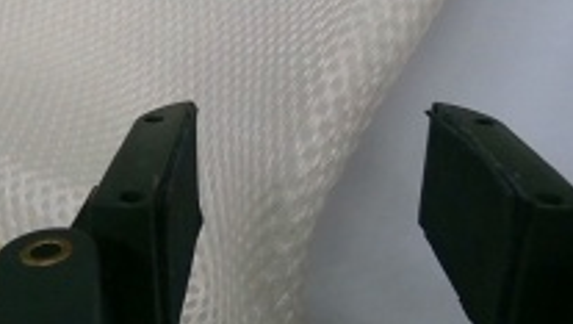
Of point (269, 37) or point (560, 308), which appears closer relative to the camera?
point (560, 308)

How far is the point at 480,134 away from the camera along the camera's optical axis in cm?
9.0

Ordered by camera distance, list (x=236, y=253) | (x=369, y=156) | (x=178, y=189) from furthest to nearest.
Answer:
(x=369, y=156) > (x=236, y=253) > (x=178, y=189)

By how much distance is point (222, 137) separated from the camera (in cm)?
16.5

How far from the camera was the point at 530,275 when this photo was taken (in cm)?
7.5

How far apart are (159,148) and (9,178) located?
0.090 meters

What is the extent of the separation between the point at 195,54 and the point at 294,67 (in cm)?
3.7

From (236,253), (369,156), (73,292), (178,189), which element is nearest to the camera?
(73,292)

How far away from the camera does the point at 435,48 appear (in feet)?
0.601

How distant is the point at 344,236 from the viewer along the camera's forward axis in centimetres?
15.8

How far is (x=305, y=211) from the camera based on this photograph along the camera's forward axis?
0.423ft

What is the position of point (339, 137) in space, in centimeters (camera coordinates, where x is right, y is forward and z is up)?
(1.2, 13.6, 0.6)

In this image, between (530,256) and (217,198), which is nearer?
(530,256)

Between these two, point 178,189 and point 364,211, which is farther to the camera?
point 364,211

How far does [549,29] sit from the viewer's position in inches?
7.22

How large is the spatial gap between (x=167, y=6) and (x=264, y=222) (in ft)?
0.313

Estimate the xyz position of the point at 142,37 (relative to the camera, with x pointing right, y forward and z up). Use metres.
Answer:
(-0.047, 0.192, 0.041)

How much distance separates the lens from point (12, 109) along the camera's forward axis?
179 mm

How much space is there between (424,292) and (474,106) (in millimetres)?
56

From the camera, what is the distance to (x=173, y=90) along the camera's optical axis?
0.588 feet

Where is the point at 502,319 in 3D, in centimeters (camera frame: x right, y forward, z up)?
(2.7, 7.9, -2.0)

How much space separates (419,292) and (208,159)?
0.208ft
